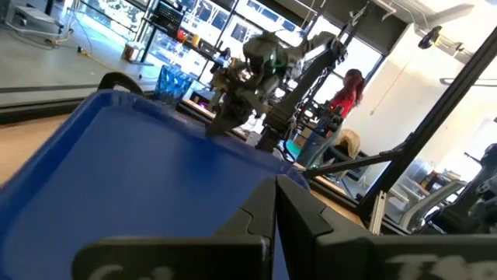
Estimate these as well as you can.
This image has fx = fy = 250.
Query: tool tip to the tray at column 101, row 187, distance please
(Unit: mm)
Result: 299 millimeters
